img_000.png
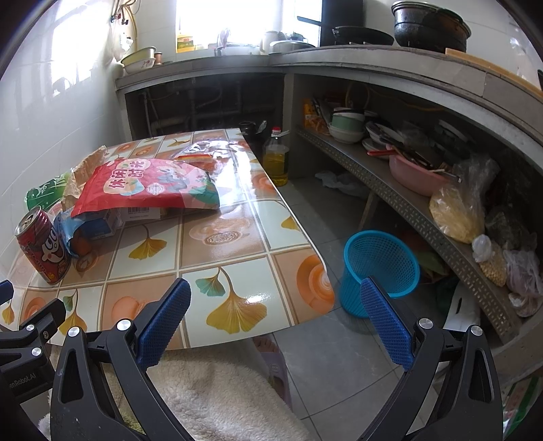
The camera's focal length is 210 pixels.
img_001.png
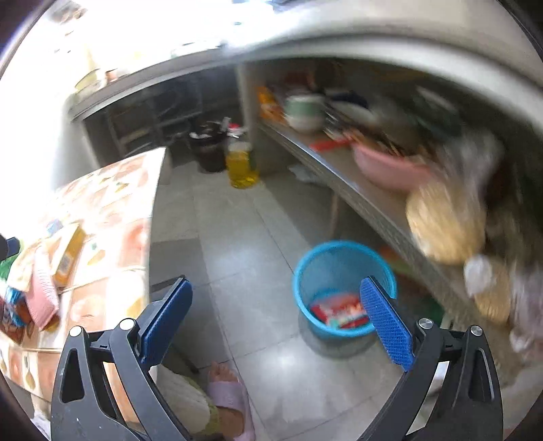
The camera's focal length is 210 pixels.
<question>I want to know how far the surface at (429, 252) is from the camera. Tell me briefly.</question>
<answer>It's roughly 28.8 cm from the lens.</answer>
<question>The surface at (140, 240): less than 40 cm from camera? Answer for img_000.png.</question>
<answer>Yes.</answer>
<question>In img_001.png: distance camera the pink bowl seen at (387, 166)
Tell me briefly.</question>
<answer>Looks like 38.1 cm.</answer>
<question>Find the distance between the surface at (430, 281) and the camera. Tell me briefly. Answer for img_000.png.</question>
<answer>Depth: 61.6 cm.</answer>
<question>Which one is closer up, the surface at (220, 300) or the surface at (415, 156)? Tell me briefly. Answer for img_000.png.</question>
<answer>The surface at (220, 300) is in front.</answer>
